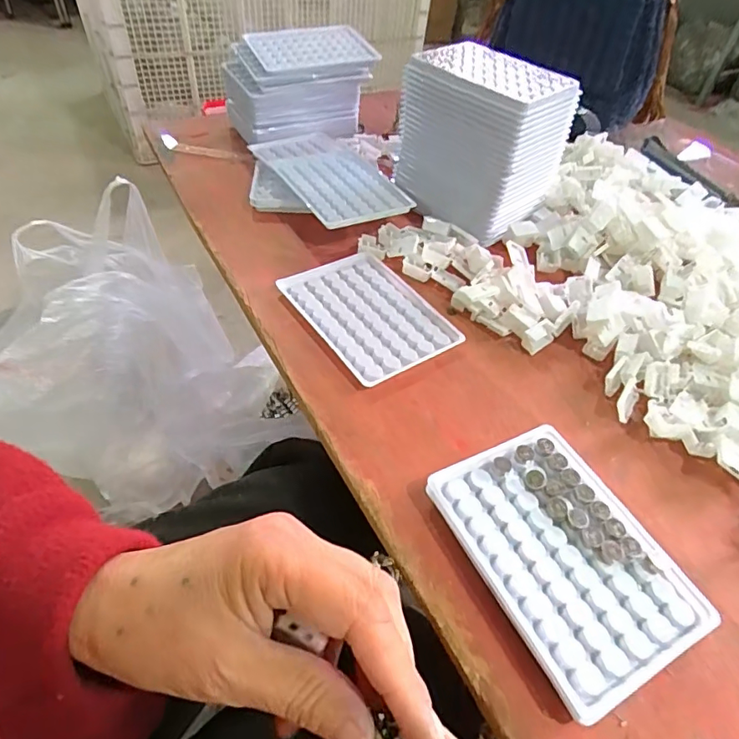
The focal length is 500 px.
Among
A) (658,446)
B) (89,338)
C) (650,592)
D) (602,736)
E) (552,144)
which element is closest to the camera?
(602,736)

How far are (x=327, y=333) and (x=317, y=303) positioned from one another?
34 mm

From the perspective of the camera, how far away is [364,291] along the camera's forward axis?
1.356ft

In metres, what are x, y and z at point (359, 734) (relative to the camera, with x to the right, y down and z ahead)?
(-0.003, 0.114, 0.157)

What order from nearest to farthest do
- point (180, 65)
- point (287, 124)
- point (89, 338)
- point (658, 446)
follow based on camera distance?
1. point (658, 446)
2. point (287, 124)
3. point (89, 338)
4. point (180, 65)

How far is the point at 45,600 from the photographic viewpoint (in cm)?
17.9

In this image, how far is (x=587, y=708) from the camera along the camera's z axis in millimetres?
222

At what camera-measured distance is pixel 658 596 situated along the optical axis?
25.5cm

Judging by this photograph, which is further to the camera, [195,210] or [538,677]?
[195,210]

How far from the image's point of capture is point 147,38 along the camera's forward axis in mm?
1257

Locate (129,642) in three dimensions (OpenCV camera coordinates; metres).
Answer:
(-0.081, 0.092, 0.171)

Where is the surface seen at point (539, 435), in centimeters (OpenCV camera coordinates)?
(10.6, 4.1, 31.3)

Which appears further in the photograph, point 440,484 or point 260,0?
point 260,0

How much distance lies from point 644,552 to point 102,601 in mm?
255

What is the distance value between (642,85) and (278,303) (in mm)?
564

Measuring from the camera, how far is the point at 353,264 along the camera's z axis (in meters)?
0.44

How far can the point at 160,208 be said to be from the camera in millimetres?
1385

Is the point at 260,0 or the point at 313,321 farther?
the point at 260,0

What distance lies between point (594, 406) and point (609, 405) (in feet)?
0.03

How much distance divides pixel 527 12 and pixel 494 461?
0.59 metres

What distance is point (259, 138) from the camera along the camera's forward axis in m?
0.55

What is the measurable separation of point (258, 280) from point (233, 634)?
297 mm

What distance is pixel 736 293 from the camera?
0.41 metres
